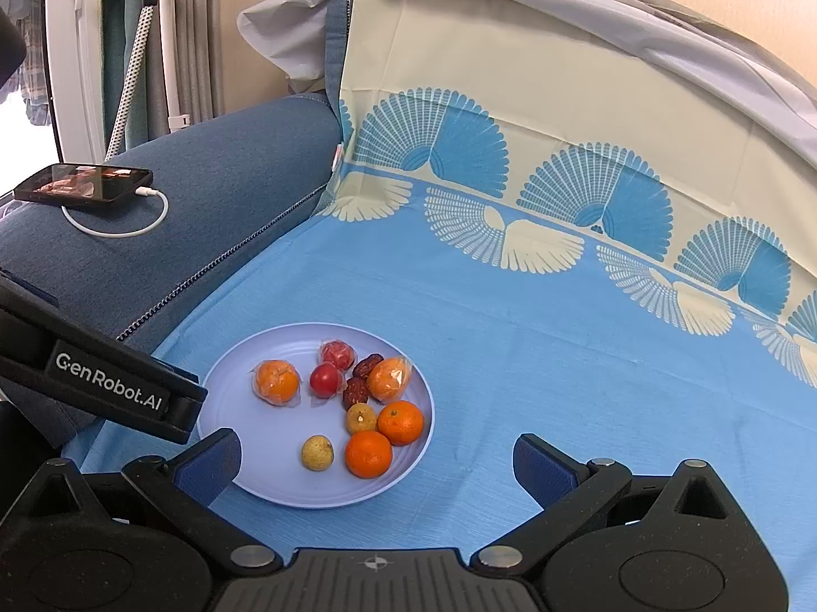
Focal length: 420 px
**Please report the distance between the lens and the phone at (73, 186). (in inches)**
Approx. 12.2 inches.

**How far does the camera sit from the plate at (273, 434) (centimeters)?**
Approx. 32.9 centimeters.

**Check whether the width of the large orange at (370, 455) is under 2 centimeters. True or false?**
False.

